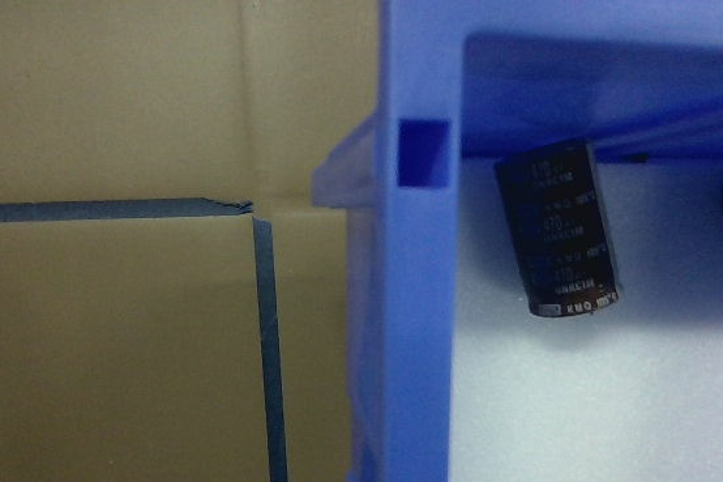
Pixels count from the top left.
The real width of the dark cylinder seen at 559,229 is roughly 33 mm.
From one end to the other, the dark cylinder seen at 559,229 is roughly 62 mm.
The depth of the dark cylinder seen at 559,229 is 221 mm.
